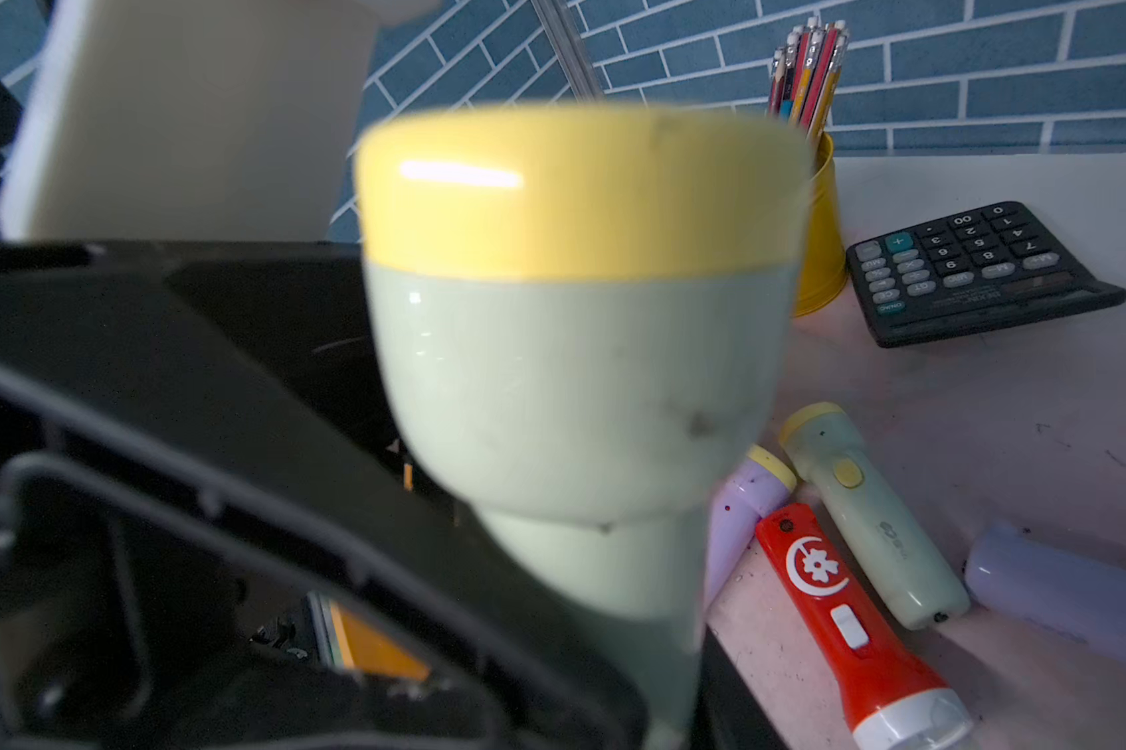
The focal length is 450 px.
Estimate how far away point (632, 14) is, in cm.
59.6
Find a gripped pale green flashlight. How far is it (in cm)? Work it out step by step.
Position in the image: (912, 577)
Endpoints: (844, 536), (899, 499)
Apparent size = √((899 - 844)² + (536 - 499)²) = 66 px
Actual size ≈ 3.6 cm
Depth = focal length × actual size / apparent size = 450 × 3.6 / 66 = 24.5 cm
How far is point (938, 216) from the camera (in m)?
0.39
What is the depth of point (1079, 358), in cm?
28.1
